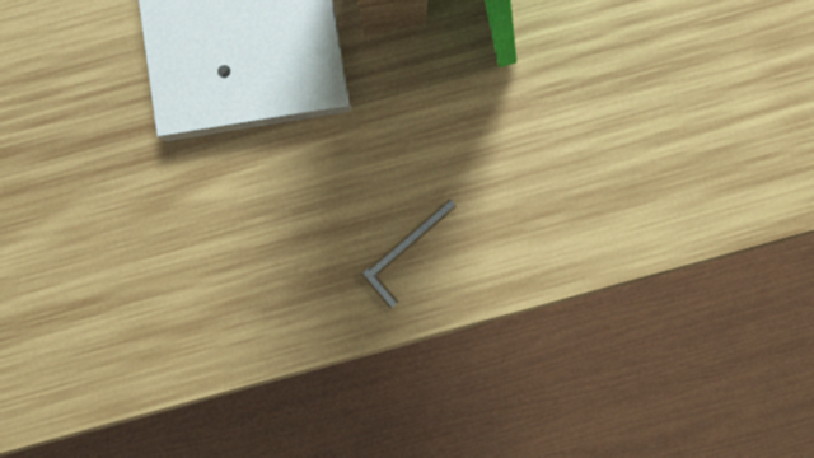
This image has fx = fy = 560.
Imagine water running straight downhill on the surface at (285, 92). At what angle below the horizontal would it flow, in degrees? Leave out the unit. 0
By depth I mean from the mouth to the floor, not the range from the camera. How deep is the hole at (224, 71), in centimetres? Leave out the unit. 0.8
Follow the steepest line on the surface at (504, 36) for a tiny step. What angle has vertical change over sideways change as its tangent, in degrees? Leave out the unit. 90
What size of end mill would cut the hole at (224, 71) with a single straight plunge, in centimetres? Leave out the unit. 0.7
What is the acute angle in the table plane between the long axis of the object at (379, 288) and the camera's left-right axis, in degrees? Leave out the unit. 41
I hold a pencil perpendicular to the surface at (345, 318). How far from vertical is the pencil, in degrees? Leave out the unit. 0
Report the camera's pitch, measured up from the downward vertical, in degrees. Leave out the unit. 4
